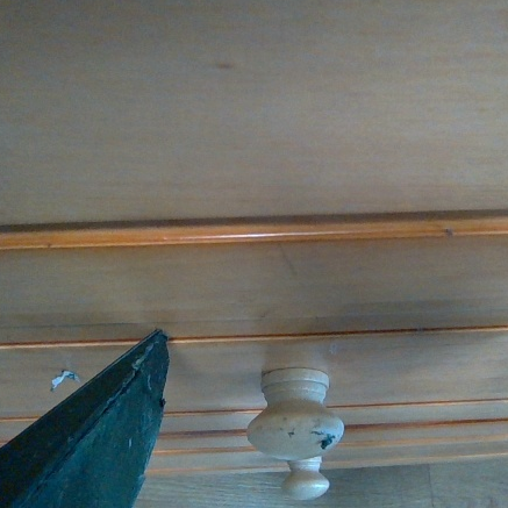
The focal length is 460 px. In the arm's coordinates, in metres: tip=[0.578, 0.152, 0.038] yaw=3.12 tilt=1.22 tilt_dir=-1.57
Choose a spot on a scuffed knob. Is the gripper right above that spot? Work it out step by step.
Scuffed knob: pixel (294, 421)
Where the gripper would land: (345, 338)
Gap right in the image ≈ -0.012 m
Gap up in the image ≈ -0.011 m
Image right, in the arm's axes = (cos(yaw), sin(yaw)) = (cos(3.12), sin(3.12)) = (-1.000, 0.022)
Image up, in the arm's axes = (-sin(yaw), cos(yaw)) = (-0.022, -1.000)
Move = gap right × image right + gap up × image up = -0.012 × (-1.000, 0.022) + (-0.011) × (-0.022, -1.000) = (0.012, 0.011) m
New position = tip + move = (0.578, 0.152) + (0.012, 0.011) = (0.590, 0.163) m
Length of the move = √(0.012² + 0.011²) = 0.016 m
Lined up (within 0.02 m)? 0.016 < 0.02, so yes
